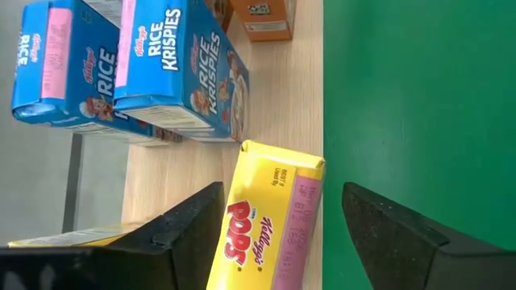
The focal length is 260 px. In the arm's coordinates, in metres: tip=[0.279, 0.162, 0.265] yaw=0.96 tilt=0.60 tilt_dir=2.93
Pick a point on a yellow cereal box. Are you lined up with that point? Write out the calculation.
Yellow cereal box: pixel (275, 192)
Going straight down, the gripper lands at: (284, 193)
Offset right in the picture: about -0.001 m
Offset up in the picture: about 0.000 m
Picture right, in the arm's axes = (cos(yaw), sin(yaw)) = (cos(0.96), sin(0.96)) = (0.574, 0.819)
Picture up, in the arm's axes = (-sin(yaw), cos(yaw)) = (-0.819, 0.574)
Move = offset right * picture right + offset up * picture up = -0.001 * (0.574, 0.819) + 0.000 * (-0.819, 0.574) = (-0.001, -0.001) m
Target = tip + move = (0.279, 0.162) + (-0.001, -0.001) = (0.278, 0.161) m
Length of the move = sqrt((-0.001)^2 + (-0.001)^2) = 0.001 m
Lined up (within 0.02 m)? 0.001 < 0.02, so yes
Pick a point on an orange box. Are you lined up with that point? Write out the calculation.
Orange box: pixel (266, 15)
Going straight down, the gripper lands at: (284, 193)
Offset right in the picture: about -0.024 m
Offset up in the picture: about 0.143 m
Picture right, in the arm's axes = (cos(yaw), sin(yaw)) = (cos(0.96), sin(0.96)) = (0.574, 0.819)
Picture up, in the arm's axes = (-sin(yaw), cos(yaw)) = (-0.819, 0.574)
Move = offset right * picture right + offset up * picture up = -0.024 * (0.574, 0.819) + 0.143 * (-0.819, 0.574) = (-0.131, 0.062) m
Target = tip + move = (0.279, 0.162) + (-0.131, 0.062) = (0.148, 0.224) m
Length of the move = sqrt((-0.131)^2 + 0.062^2) = 0.145 m
Lined up (within 0.02 m)? 0.145 >= 0.02, so no
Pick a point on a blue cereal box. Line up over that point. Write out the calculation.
Blue cereal box: pixel (181, 91)
Going straight down, the gripper lands at: (284, 193)
Offset right in the picture: about -0.050 m
Offset up in the picture: about 0.050 m
Picture right, in the arm's axes = (cos(yaw), sin(yaw)) = (cos(0.96), sin(0.96)) = (0.574, 0.819)
Picture up, in the arm's axes = (-sin(yaw), cos(yaw)) = (-0.819, 0.574)
Move = offset right * picture right + offset up * picture up = -0.050 * (0.574, 0.819) + 0.050 * (-0.819, 0.574) = (-0.070, -0.012) m
Target = tip + move = (0.279, 0.162) + (-0.070, -0.012) = (0.209, 0.150) m
Length of the move = sqrt((-0.070)^2 + (-0.012)^2) = 0.071 m
Lined up already (within 0.02 m)? 0.071 >= 0.02, so no
